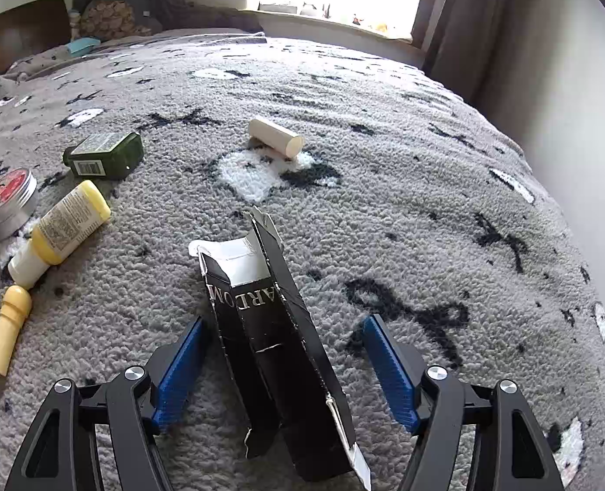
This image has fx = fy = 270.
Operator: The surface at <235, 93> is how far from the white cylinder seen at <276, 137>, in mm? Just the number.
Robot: 165
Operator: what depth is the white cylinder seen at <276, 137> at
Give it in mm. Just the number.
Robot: 211
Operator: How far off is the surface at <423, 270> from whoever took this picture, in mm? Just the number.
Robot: 159
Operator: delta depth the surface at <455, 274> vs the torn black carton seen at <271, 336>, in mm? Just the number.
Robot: 57
